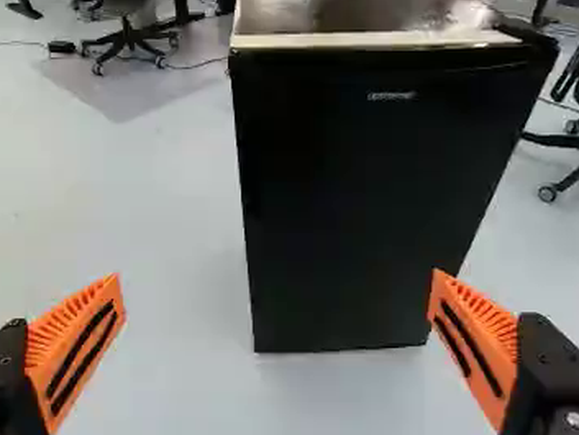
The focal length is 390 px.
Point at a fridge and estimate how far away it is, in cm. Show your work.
Location: (382, 189)
Endpoints: (237, 169), (508, 163)
Span in pixels = √((508 - 237)² + (169 - 163)²) = 271 px
Real span ≈ 45.7 cm
Distance = focal length × real span / span in pixels = 390 × 45.7 / 271 = 65.8 cm
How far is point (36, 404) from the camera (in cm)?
11.9
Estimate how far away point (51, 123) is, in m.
1.90
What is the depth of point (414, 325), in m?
0.97
